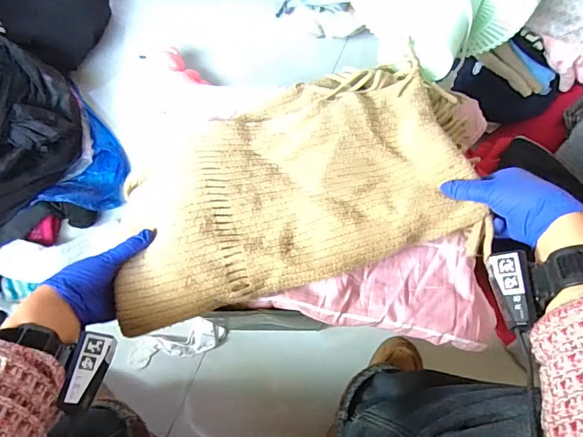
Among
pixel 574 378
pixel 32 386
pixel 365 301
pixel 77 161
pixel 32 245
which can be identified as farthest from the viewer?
pixel 77 161

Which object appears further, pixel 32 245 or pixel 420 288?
pixel 32 245

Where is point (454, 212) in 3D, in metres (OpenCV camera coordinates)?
(0.185, -0.007, 0.461)

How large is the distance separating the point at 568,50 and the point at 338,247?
66.6cm

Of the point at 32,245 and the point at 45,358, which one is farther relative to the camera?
the point at 32,245

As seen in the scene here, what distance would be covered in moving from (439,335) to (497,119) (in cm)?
62.3

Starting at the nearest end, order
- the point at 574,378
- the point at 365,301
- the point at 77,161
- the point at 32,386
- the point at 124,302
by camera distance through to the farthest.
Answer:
the point at 574,378 → the point at 32,386 → the point at 124,302 → the point at 365,301 → the point at 77,161

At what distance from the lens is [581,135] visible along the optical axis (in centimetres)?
84.7

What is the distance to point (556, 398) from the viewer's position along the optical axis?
1.025 ft

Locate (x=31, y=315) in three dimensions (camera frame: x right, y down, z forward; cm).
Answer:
(-25.0, 9.3, 38.9)

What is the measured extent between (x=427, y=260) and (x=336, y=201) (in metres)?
0.151

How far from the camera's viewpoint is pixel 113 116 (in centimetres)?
98.0

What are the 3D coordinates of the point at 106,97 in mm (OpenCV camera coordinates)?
(-461, -302, 1012)

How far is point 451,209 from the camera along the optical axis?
46.2 cm

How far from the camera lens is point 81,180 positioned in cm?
90.3

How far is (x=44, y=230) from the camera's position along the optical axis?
85.6cm

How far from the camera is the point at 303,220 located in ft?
1.634

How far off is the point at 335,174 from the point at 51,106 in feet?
2.308

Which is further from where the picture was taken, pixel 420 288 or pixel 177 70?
pixel 177 70

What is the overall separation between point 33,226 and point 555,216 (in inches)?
36.03

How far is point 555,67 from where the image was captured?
2.631 feet

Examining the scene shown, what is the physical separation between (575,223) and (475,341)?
0.209 m

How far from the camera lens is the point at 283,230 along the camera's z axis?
1.613ft
